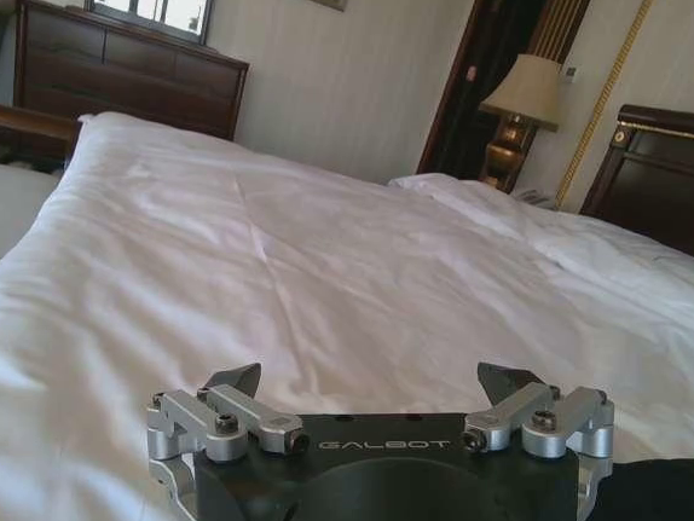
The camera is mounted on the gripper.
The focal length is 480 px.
What's the distance from my viewpoint to pixel [439, 64] (cm)?
=> 368 cm
Which object lies further away from the lens, pixel [121, 381] or pixel [486, 47]?
=> Pixel [486, 47]
Check: pixel [261, 22] nearer than 600 cm to camera?
=> Yes
